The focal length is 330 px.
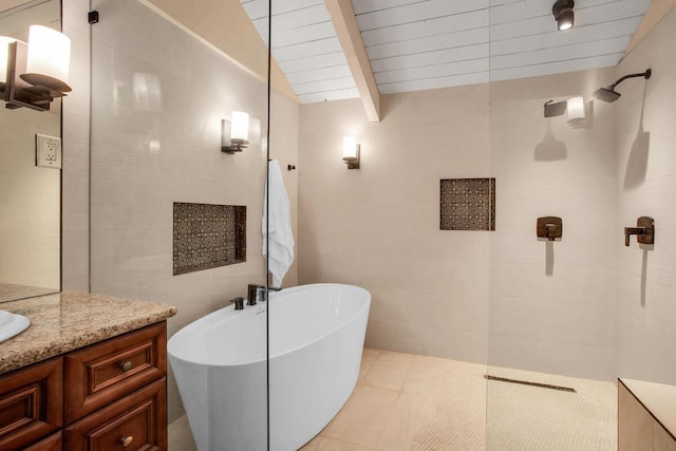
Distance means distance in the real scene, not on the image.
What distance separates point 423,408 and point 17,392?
6.79 feet

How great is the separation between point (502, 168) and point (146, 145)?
5.60 feet

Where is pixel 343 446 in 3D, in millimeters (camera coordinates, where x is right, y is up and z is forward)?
(32, -1201, 1786)

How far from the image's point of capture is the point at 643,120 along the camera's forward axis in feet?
3.76

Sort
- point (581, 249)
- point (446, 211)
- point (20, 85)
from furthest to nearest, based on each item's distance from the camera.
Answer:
point (446, 211), point (581, 249), point (20, 85)

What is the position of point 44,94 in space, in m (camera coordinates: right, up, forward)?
(-1.05, 0.47, 1.18)

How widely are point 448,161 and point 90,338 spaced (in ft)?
8.69

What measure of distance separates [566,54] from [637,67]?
335 millimetres

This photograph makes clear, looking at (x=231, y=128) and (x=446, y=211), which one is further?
(x=446, y=211)

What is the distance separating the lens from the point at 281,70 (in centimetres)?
271

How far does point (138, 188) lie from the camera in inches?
48.9

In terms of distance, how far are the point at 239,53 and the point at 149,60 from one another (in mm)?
359

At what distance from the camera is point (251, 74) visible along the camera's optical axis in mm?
1435

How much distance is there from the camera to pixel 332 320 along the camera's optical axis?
9.23ft

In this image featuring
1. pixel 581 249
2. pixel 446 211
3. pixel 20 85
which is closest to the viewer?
pixel 20 85

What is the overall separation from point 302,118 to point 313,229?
1030mm

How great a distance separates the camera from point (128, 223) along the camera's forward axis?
1.24 metres

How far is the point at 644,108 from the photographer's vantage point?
3.75ft

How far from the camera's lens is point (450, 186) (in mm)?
2822

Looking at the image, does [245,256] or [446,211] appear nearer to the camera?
[245,256]

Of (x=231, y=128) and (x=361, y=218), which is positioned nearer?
(x=231, y=128)

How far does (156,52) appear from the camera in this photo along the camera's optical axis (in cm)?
127

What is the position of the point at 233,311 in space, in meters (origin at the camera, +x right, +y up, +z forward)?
(-0.46, -0.38, 1.47)
